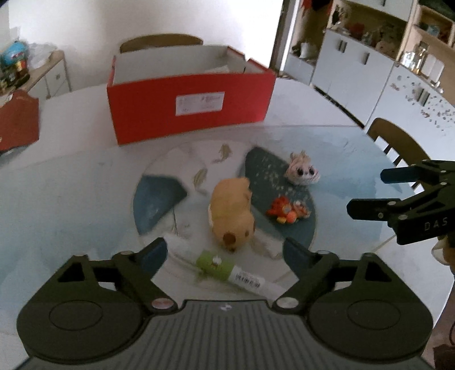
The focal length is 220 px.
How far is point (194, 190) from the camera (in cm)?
28.1
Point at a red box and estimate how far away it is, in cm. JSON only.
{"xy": [163, 91], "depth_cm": 28.4}
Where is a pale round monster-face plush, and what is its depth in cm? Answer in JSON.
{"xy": [301, 172], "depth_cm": 29.8}
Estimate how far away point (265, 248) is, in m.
0.238
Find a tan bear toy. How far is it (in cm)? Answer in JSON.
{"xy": [231, 220], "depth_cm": 21.5}
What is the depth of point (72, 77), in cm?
84.9
